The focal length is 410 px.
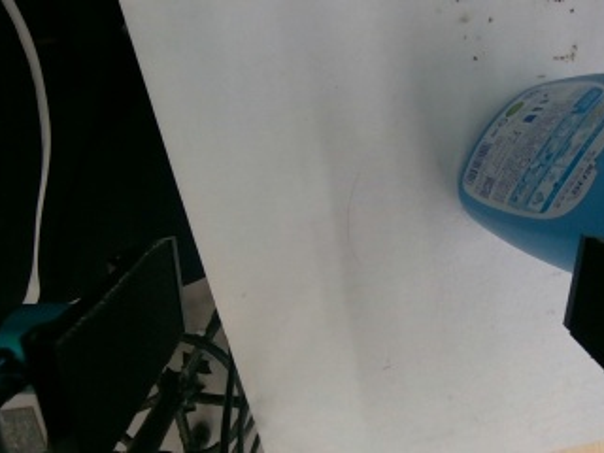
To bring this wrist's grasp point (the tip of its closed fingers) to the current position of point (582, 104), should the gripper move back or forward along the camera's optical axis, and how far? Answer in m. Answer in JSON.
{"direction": "forward", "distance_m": 0.049}

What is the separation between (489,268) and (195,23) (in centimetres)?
23.1

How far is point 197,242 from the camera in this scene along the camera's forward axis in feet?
0.857

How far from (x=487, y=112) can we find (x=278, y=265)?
158 mm

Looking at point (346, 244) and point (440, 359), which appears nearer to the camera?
point (346, 244)

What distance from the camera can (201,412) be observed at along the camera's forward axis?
1.350 meters

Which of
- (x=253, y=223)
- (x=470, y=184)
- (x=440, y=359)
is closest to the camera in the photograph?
(x=470, y=184)

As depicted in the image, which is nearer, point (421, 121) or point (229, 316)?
point (421, 121)

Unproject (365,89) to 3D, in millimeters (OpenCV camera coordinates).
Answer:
(37, -79, 235)

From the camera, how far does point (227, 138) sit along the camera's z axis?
24.4 cm

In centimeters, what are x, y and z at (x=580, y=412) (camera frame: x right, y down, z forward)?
(20.7, 13.8, 28.9)

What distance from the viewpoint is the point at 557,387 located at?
0.284 meters

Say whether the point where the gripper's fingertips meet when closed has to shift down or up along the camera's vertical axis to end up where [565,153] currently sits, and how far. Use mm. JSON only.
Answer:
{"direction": "up", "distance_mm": 35}

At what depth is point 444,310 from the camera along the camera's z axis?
0.882ft

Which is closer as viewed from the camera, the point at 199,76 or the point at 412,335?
the point at 199,76

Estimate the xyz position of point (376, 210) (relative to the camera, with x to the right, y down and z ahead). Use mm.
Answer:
(47, -10, 253)

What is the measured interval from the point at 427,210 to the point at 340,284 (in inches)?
2.86

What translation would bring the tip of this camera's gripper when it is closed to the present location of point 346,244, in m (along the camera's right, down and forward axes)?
(0.012, 0.005, 0.147)

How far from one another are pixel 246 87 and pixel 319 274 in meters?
0.122

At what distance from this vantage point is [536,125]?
0.183 meters

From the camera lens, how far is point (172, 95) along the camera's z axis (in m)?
0.239

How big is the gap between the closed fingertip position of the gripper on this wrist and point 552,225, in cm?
8.6

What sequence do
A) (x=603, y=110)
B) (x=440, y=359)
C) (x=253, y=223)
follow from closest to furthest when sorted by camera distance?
1. (x=603, y=110)
2. (x=253, y=223)
3. (x=440, y=359)

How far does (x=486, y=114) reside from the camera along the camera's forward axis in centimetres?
23.6

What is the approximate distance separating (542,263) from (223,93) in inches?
8.95

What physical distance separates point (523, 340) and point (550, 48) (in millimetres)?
189

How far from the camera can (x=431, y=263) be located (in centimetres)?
26.1
